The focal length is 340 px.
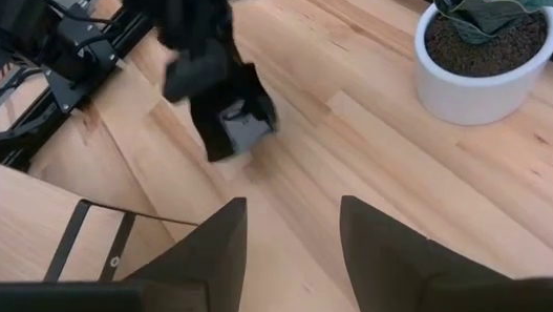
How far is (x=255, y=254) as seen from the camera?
1.147 feet

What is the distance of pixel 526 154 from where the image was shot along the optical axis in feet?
0.954

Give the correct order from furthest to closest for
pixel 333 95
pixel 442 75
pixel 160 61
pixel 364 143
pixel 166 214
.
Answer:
pixel 160 61 → pixel 166 214 → pixel 333 95 → pixel 364 143 → pixel 442 75

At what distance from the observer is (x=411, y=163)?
32.2 cm

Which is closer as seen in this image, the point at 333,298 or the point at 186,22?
the point at 186,22

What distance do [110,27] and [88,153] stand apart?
8.44 inches

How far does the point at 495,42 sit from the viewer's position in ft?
0.849

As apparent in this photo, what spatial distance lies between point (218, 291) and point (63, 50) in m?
0.548

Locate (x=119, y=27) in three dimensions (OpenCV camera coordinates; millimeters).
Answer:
(-258, -210, 542)

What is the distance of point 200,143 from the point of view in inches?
16.65

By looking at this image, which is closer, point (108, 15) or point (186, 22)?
point (186, 22)

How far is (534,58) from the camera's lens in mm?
242

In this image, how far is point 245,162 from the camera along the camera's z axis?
0.390 meters

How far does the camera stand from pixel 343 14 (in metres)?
0.407

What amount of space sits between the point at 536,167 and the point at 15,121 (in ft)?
2.382

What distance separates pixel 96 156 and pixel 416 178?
1.411 ft

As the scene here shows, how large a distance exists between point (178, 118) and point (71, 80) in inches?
8.52

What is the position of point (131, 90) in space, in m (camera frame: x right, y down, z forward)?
(-0.220, -0.099, 0.506)

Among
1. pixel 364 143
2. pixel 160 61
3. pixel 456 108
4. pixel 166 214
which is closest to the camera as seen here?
pixel 456 108

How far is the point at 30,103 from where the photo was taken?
0.565 meters

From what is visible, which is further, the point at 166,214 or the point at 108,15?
the point at 108,15

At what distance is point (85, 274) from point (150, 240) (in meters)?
0.170

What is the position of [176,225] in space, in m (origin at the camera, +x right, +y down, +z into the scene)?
(-0.118, 0.082, 0.397)
